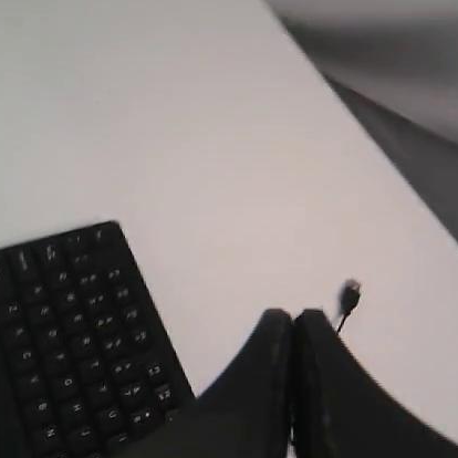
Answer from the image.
Q: If the hand keeps moving straight where it points, how far until the fingertips are level with the keyboard near [45, 347]?
A) 233 mm B) 137 mm C) 47 mm D) 81 mm
A: A) 233 mm
Q: Which way should the end effector shift to line up with the keyboard near [45, 347], left or right?
A) left B) right
A: A) left
Q: Tell me if the plug near [351, 297] is further right than the fingers.
A) No B) Yes
A: B) Yes
Q: find the forward offset of the plug near [351, 297] from the fingertips along the approach axis
A) 124 mm B) 607 mm C) 211 mm D) 357 mm
A: D) 357 mm
